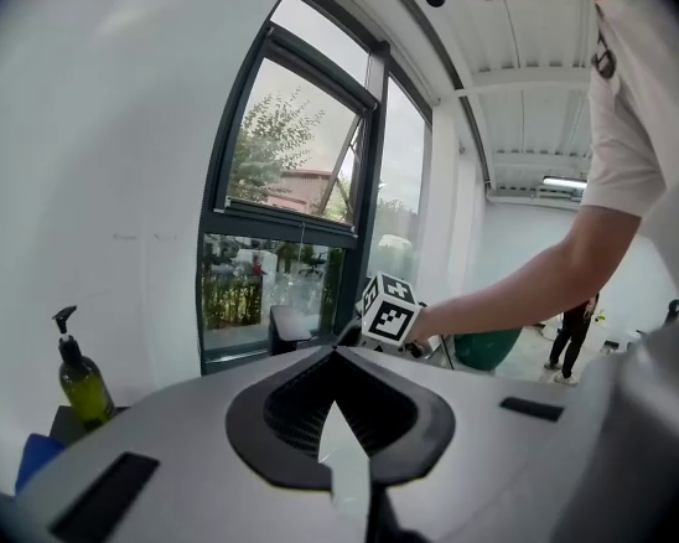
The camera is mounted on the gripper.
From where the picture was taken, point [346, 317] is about 42.2 inches away.
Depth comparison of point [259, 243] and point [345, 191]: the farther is point [345, 191].
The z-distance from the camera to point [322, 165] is 32.3 inches.
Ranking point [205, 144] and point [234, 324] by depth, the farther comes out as point [234, 324].
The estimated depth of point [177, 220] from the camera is 10.1 inches.
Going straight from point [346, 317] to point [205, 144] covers 39.5 inches.
